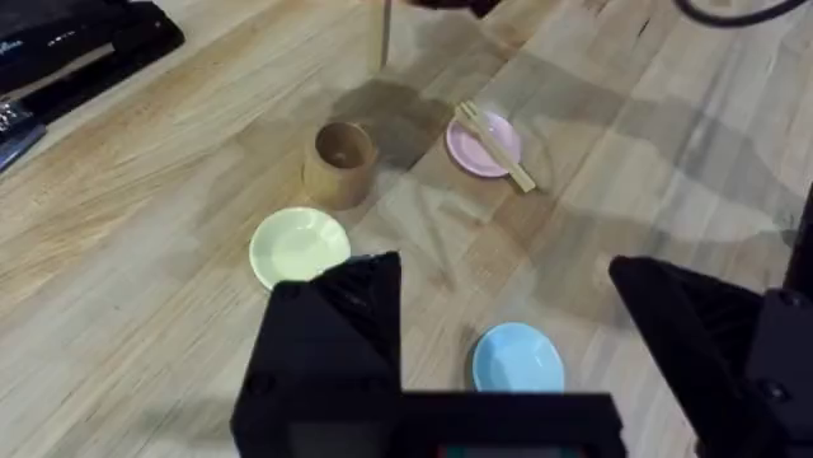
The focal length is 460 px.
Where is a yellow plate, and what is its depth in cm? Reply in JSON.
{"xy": [300, 243], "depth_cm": 38.5}
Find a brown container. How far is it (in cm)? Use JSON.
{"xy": [343, 152], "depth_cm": 40.6}
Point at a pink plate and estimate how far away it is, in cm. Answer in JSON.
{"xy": [466, 150], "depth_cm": 46.2}
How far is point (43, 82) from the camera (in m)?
0.364
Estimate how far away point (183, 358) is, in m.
0.334
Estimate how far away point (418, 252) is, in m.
0.410
